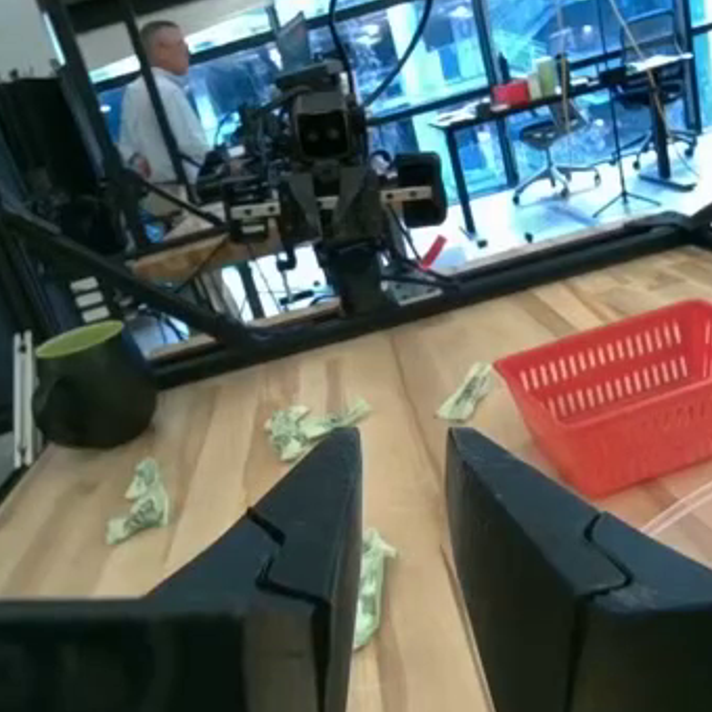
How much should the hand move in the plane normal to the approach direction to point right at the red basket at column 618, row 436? right: 13.3 centimetres / down: 11.8 centimetres
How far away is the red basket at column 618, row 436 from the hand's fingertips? 29.1 centimetres
